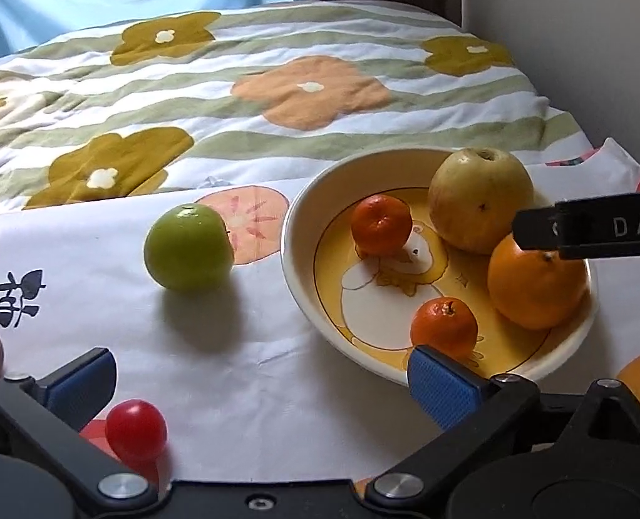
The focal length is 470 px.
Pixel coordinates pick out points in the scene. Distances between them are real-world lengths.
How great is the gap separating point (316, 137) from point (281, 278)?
1.585 ft

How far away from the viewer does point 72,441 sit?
0.068 meters

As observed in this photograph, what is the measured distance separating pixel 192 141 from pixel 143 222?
42.7 cm

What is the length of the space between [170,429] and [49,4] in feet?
5.194

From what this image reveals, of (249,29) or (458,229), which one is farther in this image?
(249,29)

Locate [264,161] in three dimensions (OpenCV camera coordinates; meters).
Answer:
(-0.081, -0.145, 0.680)

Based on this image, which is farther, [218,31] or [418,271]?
[218,31]

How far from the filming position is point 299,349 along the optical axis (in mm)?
264

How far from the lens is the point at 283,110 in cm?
77.8

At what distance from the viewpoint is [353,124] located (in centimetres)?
76.6

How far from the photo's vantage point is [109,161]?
692 mm

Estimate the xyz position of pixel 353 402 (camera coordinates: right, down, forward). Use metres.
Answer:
(0.019, 0.076, 0.242)

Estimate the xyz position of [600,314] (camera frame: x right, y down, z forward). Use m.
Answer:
(0.195, 0.039, 0.279)

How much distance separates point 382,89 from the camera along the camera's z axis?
0.849 m

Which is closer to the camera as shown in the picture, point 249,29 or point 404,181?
point 404,181

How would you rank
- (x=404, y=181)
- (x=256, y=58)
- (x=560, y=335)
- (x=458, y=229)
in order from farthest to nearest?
(x=256, y=58) > (x=404, y=181) > (x=458, y=229) > (x=560, y=335)

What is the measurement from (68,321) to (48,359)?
1.20 inches

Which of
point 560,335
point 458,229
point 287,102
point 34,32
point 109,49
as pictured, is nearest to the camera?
point 560,335

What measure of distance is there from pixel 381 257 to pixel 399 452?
4.95 inches

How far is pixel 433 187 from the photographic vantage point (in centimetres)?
29.7

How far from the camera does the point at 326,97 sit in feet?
2.686

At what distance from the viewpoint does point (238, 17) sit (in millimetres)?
1063

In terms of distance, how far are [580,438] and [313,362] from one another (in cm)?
19.4
